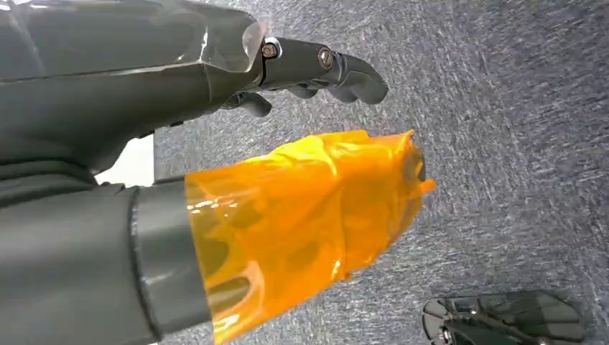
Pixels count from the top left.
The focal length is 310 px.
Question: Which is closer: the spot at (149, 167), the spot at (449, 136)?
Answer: The spot at (449, 136).

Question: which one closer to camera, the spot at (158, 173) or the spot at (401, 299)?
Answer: The spot at (401, 299).

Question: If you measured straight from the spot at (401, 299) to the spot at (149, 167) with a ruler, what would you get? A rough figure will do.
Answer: 116 cm.

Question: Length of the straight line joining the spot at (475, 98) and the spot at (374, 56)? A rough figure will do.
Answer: 26 cm.

